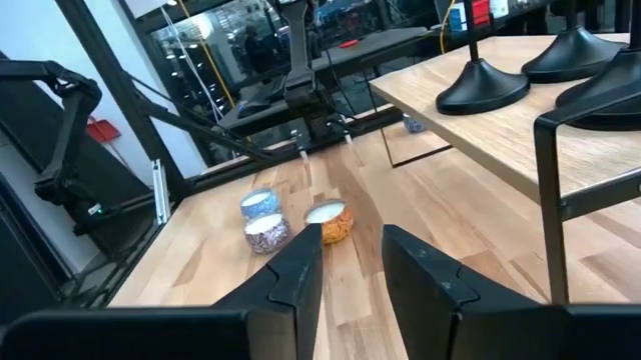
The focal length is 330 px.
Would moving the gripper 0.6 meters in its pointing direction leave it still before the patterned candle bowl at pixel (331, 214)? Return a boolean.

false

how far left or right do the fingers have to go to be in line with the patterned candle bowl at pixel (331, 214)
Report lengths in meters.

left 0.007

